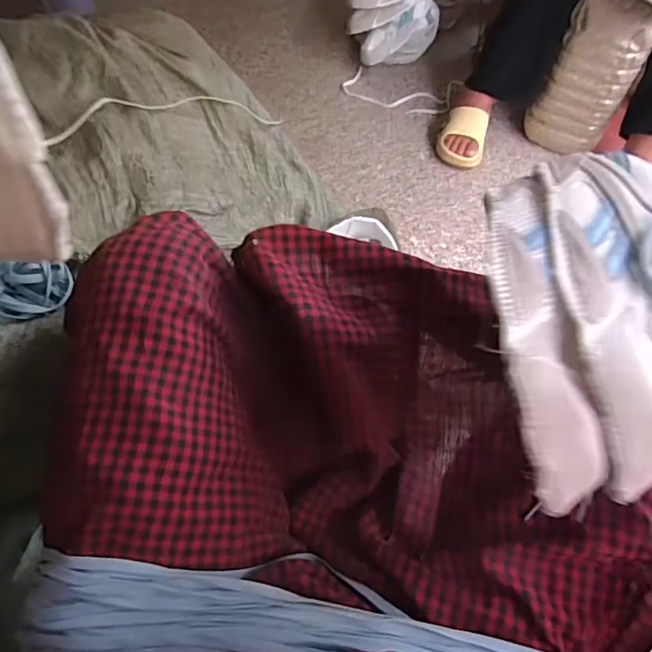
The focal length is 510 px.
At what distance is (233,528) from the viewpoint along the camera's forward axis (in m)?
0.37

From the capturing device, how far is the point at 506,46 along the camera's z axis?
1.12 meters

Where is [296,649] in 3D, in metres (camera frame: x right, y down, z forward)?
(-0.019, 0.207, 0.307)

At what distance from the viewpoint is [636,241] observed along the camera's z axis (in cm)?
27.7

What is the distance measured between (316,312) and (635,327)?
0.22 meters

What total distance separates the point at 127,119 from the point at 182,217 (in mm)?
348

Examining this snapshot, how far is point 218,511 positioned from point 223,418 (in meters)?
0.07

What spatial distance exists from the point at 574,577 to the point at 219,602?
0.780 ft

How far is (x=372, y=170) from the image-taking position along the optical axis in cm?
115.0

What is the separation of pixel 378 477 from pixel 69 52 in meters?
0.68

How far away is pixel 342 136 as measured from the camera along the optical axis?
47.42 inches

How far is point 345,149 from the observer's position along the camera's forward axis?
1.18 meters

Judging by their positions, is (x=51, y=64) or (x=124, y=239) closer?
(x=124, y=239)

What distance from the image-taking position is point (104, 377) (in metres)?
0.36

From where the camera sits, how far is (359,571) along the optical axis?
1.238ft

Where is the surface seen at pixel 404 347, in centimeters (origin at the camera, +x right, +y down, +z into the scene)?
(6.8, 2.0, 43.4)

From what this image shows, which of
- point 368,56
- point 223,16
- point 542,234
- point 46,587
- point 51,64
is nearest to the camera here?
point 542,234

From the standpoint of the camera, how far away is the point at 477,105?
117.1 centimetres

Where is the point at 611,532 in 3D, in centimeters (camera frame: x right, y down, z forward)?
(18.8, 13.6, 31.3)

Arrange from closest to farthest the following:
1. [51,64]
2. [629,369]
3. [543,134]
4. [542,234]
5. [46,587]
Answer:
1. [629,369]
2. [542,234]
3. [46,587]
4. [51,64]
5. [543,134]

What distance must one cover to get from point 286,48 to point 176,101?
758 millimetres

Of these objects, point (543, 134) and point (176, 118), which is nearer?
point (176, 118)
